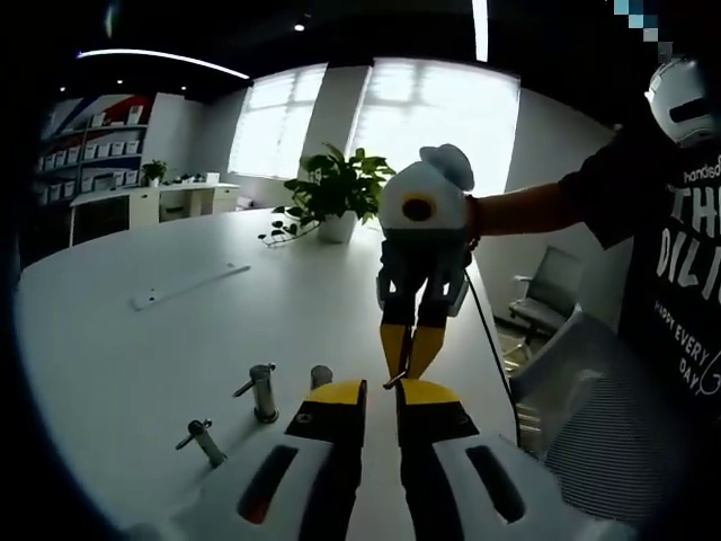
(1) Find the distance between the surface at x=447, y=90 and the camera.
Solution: ~6.6 feet
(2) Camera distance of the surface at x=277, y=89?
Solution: ~9.0 feet
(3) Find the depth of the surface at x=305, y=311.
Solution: ~1.3 feet
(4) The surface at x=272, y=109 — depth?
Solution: ~9.3 feet
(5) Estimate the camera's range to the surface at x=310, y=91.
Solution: ~8.5 feet
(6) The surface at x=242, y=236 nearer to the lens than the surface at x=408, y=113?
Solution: yes
